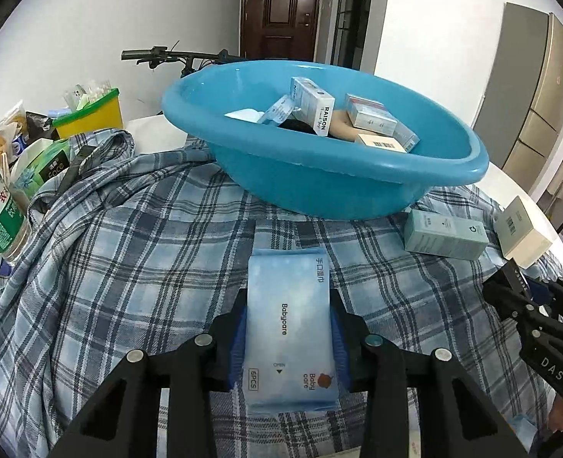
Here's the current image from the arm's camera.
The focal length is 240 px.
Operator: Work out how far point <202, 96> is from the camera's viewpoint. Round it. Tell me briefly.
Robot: Roughly 0.23 metres from the viewpoint.
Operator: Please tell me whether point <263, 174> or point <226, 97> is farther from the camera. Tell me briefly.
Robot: Probably point <226, 97>.
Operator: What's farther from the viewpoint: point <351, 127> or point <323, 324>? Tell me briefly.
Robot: Point <351, 127> sits farther back.
